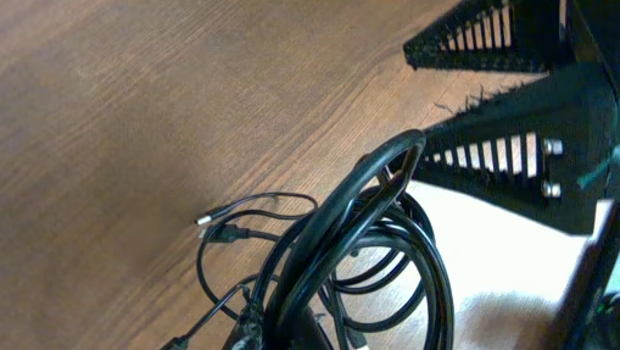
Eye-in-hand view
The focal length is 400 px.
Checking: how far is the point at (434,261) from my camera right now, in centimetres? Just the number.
11.3
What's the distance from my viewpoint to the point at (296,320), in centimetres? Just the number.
8.1
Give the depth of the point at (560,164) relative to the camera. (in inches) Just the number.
5.5
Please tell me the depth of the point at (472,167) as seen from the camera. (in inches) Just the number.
6.5
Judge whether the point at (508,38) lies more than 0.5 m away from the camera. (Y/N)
N
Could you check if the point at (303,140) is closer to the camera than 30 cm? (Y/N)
N
